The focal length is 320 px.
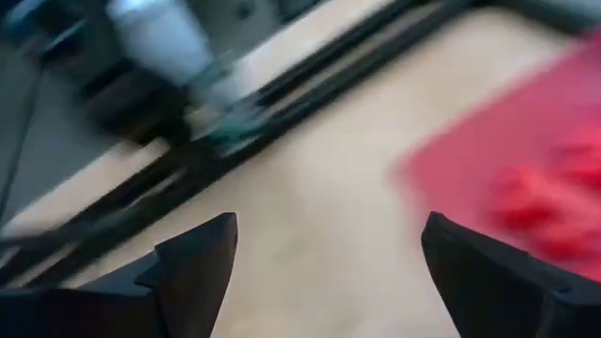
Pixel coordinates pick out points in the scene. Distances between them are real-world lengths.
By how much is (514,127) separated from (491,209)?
78 mm

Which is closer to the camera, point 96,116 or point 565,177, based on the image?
point 565,177

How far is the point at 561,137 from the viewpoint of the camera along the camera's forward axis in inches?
9.28

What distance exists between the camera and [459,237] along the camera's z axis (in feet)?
0.275

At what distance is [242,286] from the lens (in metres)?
0.282

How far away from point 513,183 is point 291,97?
0.783 feet

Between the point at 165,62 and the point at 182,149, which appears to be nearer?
the point at 165,62

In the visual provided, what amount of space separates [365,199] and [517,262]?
8.21 inches

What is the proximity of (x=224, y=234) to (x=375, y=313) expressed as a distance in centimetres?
18.2

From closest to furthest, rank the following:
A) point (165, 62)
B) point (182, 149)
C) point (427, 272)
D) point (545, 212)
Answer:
point (545, 212) → point (427, 272) → point (165, 62) → point (182, 149)

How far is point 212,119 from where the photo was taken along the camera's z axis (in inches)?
13.23

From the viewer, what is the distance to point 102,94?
25.6cm

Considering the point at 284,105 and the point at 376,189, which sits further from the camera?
the point at 284,105

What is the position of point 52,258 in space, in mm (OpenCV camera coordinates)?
(-304, 110, 384)

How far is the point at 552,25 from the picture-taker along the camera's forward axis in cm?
28.3

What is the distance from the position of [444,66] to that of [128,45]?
291 millimetres

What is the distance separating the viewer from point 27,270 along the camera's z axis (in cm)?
39.4

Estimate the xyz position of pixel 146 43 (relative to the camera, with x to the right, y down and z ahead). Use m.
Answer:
(-0.127, -0.104, 0.260)

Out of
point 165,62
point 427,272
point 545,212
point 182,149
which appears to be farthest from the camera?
point 182,149

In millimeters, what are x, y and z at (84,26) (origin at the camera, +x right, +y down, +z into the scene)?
(-175, -116, 254)

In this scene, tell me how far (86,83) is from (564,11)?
1.341 ft

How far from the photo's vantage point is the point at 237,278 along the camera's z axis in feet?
0.946

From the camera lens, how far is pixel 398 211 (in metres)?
0.261
